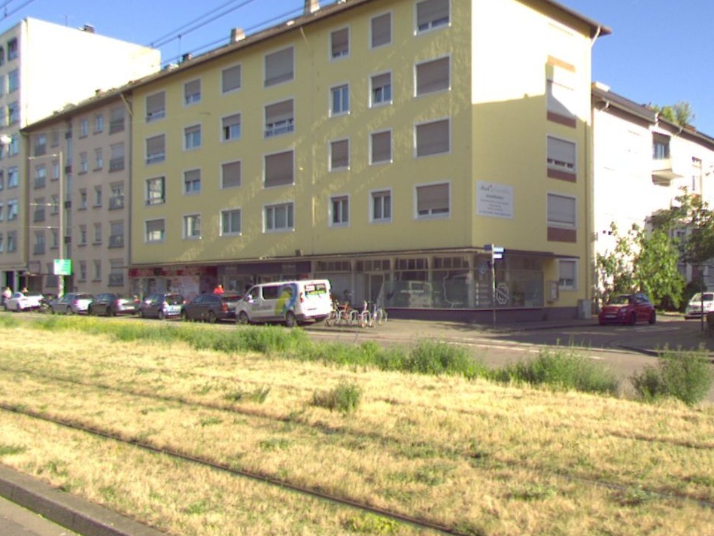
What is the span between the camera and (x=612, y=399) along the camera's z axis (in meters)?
9.03

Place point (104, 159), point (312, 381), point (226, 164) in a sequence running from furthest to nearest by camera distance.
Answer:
point (104, 159) → point (226, 164) → point (312, 381)

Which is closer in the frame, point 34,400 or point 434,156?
point 34,400

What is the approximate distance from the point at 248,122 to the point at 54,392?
35.7 m

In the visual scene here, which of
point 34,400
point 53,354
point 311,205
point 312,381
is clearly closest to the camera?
point 34,400

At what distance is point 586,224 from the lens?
38631 millimetres

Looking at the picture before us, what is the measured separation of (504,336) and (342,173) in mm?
14363

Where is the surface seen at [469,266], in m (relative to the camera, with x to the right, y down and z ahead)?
(4.93, -0.06, 32.29)

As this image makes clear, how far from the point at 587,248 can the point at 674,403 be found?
3122cm

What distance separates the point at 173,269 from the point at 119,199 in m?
11.9

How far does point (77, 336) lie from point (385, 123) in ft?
64.6

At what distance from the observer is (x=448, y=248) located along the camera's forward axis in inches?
1306

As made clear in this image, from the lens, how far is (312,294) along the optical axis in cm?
3439

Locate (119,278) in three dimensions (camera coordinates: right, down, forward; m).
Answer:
(-16.98, 0.79, 56.56)

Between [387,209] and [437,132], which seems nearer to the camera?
[437,132]

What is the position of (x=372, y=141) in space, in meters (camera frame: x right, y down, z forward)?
(0.85, -6.06, 37.08)

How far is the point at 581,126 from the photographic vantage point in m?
38.6

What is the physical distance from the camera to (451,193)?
3306 cm

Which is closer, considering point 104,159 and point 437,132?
point 437,132

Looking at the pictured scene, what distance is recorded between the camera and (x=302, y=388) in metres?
10.6

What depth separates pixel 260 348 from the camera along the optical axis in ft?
48.4

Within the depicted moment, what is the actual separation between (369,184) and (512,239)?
763 centimetres

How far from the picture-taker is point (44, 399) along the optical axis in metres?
9.87
